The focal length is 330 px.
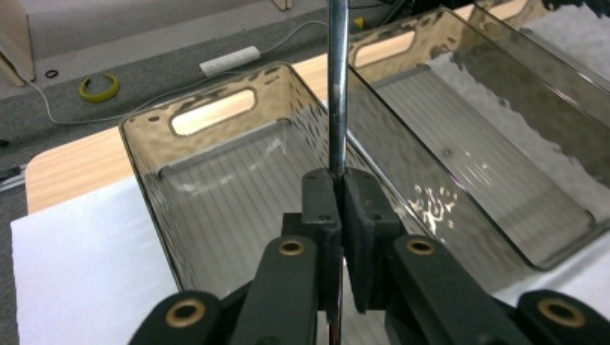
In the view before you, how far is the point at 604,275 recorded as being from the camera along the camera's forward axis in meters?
0.273

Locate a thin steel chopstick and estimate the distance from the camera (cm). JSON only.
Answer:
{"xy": [337, 83], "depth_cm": 9.7}

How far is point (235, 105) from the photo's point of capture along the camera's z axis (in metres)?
0.316

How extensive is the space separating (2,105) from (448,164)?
1.708 meters

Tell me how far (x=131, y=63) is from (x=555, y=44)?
155.6 cm

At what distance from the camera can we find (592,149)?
10.98 inches

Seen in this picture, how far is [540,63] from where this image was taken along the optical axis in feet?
1.079

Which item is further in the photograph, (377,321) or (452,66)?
(452,66)

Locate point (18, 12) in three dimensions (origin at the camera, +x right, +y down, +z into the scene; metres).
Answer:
(-1.374, -0.769, 1.580)

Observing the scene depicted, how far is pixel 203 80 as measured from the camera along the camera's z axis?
4.636 feet

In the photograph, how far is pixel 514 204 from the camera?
307mm

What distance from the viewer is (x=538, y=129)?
0.316m

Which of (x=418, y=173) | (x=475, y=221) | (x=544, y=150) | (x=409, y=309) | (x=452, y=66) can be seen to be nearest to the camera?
(x=409, y=309)

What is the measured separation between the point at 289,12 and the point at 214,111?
160.6cm

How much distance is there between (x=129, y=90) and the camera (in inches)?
53.98

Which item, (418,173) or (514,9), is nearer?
(418,173)

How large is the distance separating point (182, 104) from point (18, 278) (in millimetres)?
194

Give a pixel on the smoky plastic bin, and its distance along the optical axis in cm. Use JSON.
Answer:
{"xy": [218, 189], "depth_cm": 31.4}

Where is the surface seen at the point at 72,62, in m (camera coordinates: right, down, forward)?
(-1.048, -0.499, 1.475)
